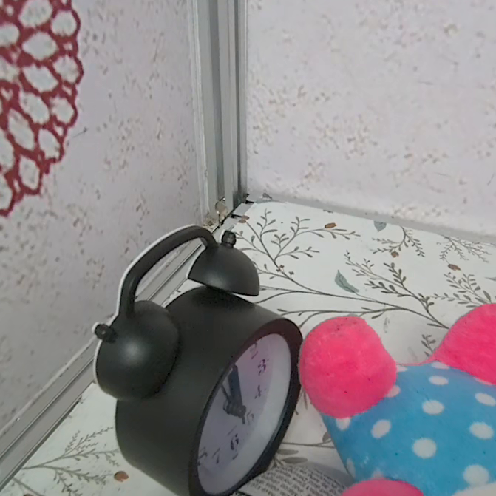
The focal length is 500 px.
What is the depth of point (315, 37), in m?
0.425
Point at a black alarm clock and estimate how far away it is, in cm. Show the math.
Location: (197, 360)
Edge pixels: (115, 421), (272, 312)
Span in pixels = sqrt((272 - 115)^2 + (421 - 312)^2) = 191 px
Real span: about 7.7 cm
Distance = focal length * real span / span in pixels = 500 * 7.7 / 191 = 20.2 cm
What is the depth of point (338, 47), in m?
0.420
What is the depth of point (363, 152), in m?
0.458
